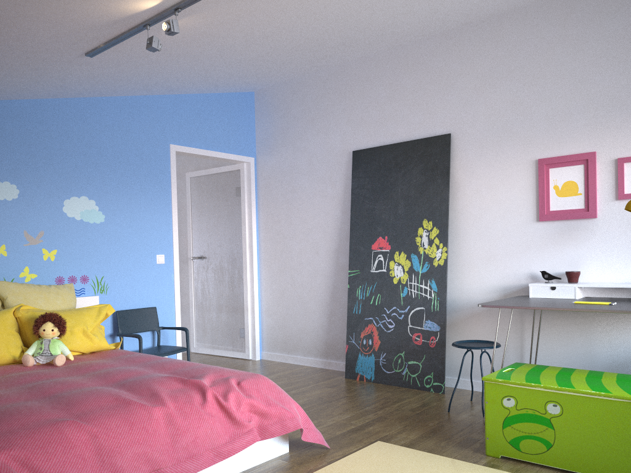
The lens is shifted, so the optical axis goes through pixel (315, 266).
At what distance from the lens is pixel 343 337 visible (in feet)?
16.6

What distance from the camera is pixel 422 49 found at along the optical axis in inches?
175

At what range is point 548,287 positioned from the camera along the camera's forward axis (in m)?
3.66

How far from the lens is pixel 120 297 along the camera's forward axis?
4569 millimetres

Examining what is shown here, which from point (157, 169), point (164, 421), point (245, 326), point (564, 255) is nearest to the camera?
point (164, 421)

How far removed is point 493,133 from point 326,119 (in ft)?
5.43

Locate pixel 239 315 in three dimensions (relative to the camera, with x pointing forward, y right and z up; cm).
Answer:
(583, -81, -52)

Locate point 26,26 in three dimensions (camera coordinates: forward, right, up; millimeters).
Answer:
(2436, -1289, 1071)

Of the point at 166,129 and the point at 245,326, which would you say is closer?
the point at 166,129

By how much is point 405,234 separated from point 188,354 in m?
2.06

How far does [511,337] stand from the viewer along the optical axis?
159 inches

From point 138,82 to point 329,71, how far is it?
1795mm

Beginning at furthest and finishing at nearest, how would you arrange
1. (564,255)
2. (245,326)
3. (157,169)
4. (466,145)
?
(245,326) → (157,169) → (466,145) → (564,255)

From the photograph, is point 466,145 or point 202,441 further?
point 466,145

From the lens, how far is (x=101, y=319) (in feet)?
12.3

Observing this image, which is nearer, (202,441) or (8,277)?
(202,441)

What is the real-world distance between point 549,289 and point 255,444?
2194 millimetres

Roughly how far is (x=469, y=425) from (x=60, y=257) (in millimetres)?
3205

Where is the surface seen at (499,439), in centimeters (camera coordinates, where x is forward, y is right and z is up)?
(283, 95, -90)

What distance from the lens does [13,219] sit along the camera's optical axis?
394cm

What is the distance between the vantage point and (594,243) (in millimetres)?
3651

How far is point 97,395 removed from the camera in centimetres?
249

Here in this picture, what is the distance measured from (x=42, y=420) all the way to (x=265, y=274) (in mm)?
3603
